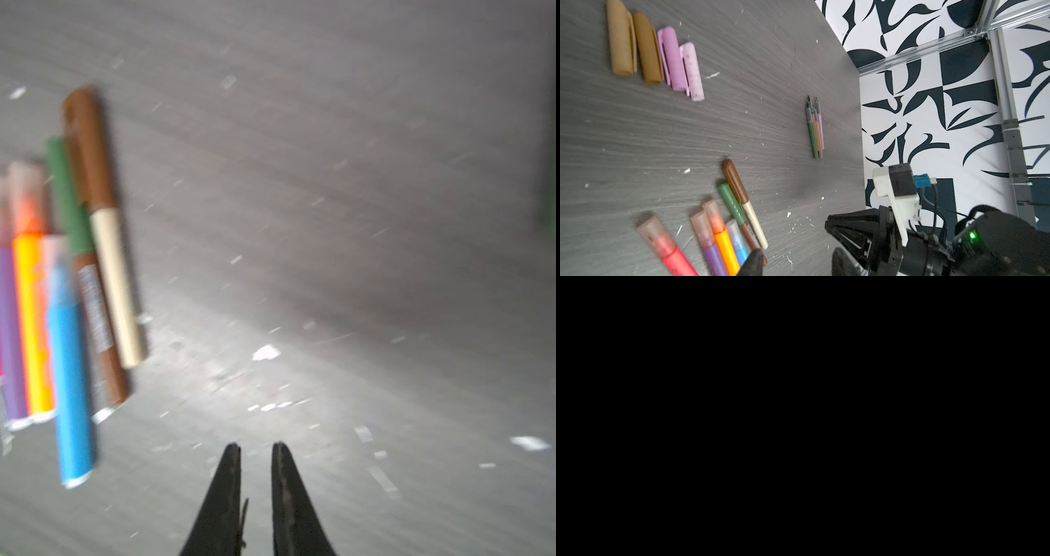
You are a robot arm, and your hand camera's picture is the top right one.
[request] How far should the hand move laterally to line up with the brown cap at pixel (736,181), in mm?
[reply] With respect to the gripper tips, the lateral displacement of the brown cap at pixel (736,181) is 75 millimeters to the left.
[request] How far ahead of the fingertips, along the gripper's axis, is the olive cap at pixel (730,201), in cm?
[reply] Depth-wise, along the approach, the olive cap at pixel (730,201) lies in front of the fingers by 12.0 centimeters.
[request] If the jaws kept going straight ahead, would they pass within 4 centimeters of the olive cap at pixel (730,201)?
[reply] No
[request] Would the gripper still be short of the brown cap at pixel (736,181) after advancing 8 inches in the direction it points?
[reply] No
